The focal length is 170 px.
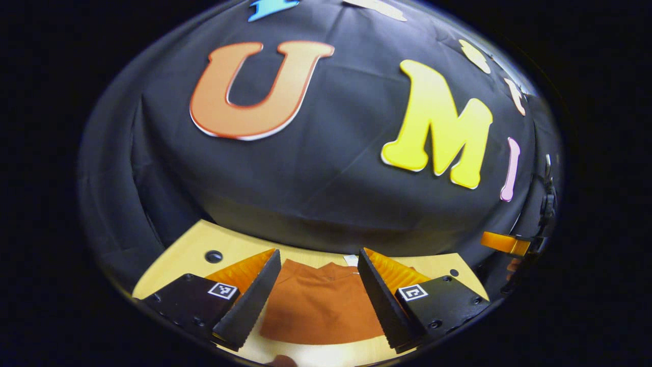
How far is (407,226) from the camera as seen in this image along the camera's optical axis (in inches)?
14.12

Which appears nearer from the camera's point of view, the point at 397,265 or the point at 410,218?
the point at 397,265

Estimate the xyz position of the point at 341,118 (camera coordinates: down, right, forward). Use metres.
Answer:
(-0.132, 0.028, 0.258)

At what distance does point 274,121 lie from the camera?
25.2cm

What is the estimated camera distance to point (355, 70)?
217 mm

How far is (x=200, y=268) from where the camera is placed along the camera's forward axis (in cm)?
24.9

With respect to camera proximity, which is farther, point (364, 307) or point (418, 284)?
point (364, 307)

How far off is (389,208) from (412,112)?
230 mm

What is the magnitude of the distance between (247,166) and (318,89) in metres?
0.21

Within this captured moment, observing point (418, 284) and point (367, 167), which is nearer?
point (418, 284)

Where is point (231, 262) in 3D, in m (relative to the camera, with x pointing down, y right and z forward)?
(0.212, -0.228, 0.311)

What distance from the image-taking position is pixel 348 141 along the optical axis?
0.28 m

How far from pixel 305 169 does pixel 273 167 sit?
0.06 metres

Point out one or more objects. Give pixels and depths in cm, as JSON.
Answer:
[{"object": "table", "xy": [193, 249], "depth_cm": 29.1}, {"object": "folded garment", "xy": [318, 303], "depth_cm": 26.7}]

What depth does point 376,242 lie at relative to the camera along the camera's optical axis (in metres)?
0.40

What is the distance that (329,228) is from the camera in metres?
0.36

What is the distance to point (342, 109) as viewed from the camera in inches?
9.90

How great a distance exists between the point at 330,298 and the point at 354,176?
12.22 inches
